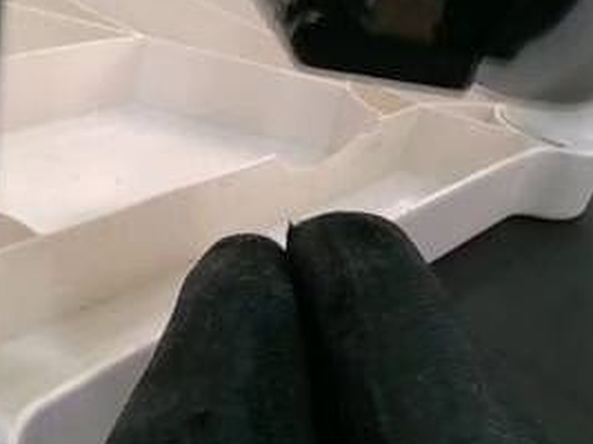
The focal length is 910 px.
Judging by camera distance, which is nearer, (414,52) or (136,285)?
(414,52)

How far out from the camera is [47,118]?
1.156ft

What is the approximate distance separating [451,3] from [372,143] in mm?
260

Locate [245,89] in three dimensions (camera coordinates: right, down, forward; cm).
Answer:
(-2.2, -5.6, 38.2)

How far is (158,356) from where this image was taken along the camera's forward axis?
0.252 ft

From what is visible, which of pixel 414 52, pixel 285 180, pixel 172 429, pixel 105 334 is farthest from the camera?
pixel 285 180

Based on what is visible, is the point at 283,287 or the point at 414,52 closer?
the point at 283,287

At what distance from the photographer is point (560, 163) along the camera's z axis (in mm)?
390

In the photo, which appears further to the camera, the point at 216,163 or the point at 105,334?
the point at 216,163

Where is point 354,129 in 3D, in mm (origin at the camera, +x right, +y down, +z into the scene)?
(23, -38, 373)

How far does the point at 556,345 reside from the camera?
1.072ft

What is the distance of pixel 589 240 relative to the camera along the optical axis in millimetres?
406

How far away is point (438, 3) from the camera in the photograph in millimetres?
100

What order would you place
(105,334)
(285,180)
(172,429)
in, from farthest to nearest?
(285,180) > (105,334) > (172,429)

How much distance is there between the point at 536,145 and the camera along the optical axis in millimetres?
385

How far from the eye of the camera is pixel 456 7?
0.10 meters

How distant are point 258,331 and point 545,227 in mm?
350

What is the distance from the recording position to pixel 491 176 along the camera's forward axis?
0.34 metres

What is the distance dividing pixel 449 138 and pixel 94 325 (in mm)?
197

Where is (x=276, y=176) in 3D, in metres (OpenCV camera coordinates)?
(-0.007, -0.016, 0.309)

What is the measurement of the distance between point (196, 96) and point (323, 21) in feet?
0.94

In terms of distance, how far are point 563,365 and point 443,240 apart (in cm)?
5.9
